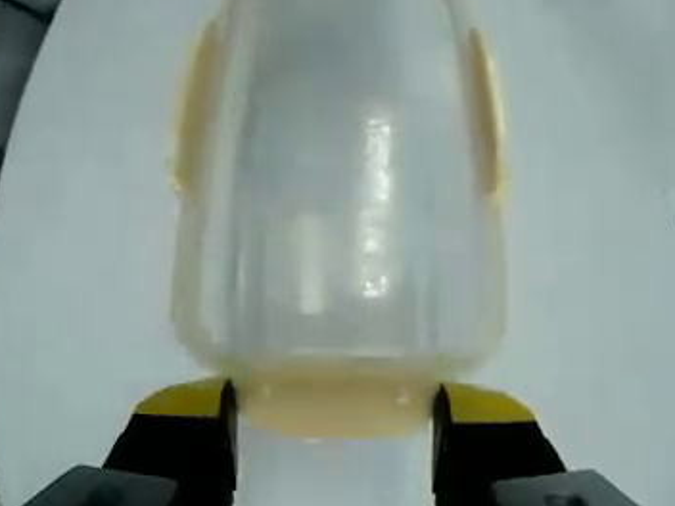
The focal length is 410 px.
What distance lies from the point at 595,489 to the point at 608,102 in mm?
360

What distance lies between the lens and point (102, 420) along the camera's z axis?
0.212 metres

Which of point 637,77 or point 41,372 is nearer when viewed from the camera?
point 41,372

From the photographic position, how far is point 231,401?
0.103 metres

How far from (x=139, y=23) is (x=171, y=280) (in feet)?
0.707

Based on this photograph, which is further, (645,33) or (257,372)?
(645,33)

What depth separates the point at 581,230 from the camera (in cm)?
26.4

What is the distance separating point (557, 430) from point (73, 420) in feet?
1.059

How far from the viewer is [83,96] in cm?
25.0

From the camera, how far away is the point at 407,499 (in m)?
0.221

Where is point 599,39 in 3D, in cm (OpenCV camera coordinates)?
(27.2, -20.8, 30.9)

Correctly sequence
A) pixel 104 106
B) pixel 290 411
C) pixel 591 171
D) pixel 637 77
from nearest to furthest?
pixel 290 411, pixel 104 106, pixel 591 171, pixel 637 77

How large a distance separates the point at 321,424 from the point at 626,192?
30.9 cm

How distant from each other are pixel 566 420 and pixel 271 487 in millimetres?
201

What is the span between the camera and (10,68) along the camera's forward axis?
0.813 feet

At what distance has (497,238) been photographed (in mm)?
253

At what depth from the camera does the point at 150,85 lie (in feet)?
0.840

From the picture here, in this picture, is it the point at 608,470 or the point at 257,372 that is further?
the point at 608,470

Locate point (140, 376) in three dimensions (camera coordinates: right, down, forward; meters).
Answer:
(-0.119, 0.079, 0.221)

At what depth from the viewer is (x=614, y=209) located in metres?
0.271

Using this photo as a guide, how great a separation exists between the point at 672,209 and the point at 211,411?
1.286 ft

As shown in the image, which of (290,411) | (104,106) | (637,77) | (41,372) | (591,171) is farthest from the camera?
(637,77)

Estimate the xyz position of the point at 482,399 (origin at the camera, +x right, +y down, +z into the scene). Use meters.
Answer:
(0.038, 0.039, 0.098)
